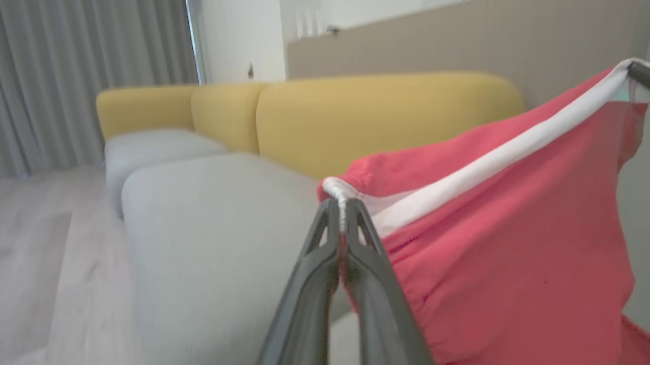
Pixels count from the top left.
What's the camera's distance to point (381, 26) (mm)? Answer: about 1138 mm
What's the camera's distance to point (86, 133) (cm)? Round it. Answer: about 281 cm
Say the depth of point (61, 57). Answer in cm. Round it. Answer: about 259 cm
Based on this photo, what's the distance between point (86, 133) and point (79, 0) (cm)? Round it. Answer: about 114 cm
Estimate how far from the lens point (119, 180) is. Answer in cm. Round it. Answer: about 139 cm
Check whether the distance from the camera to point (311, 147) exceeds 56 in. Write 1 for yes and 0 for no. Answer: 0
